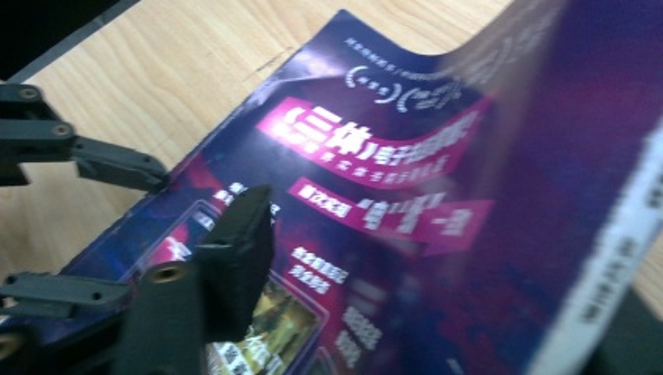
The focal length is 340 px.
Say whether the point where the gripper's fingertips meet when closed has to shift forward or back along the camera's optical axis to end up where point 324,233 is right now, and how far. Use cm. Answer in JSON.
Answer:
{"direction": "forward", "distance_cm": 4.1}

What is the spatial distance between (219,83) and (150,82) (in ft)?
0.18

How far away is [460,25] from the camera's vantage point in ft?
0.72

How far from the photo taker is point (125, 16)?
283mm

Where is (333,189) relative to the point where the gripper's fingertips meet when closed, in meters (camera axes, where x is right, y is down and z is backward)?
(-0.007, -0.005, -0.049)

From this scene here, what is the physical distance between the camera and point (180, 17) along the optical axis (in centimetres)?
27.0

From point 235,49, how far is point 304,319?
7.70 inches

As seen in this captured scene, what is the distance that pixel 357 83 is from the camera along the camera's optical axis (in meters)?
0.18

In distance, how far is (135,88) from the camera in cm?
24.7

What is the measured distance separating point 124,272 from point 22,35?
49.58 inches

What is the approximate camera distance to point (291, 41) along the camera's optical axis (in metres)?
0.24

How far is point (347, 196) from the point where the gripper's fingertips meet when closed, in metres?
0.05

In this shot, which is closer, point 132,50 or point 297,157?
point 297,157

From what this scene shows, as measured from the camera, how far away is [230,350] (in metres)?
0.14

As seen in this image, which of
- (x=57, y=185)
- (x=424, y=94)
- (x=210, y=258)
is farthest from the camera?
(x=57, y=185)

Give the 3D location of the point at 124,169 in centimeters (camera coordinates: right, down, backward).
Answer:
(-9.3, -0.8, -15.2)

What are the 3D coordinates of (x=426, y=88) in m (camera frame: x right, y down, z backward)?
(0.049, -0.050, -0.171)

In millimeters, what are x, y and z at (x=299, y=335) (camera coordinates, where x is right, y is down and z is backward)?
(-12, 60, -137)

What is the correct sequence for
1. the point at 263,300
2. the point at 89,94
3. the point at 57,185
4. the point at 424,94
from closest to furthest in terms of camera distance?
the point at 263,300 < the point at 424,94 < the point at 57,185 < the point at 89,94

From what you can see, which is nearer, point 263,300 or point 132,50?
point 263,300

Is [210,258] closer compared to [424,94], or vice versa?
[210,258]

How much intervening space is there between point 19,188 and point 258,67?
0.591 feet

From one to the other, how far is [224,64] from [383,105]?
0.13m

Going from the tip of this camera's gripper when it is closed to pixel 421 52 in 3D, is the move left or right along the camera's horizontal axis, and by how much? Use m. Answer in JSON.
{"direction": "right", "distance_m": 0.050}

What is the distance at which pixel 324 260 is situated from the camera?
0.485 ft

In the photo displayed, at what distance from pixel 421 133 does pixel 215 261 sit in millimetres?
116

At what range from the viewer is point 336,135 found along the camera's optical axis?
0.564 feet
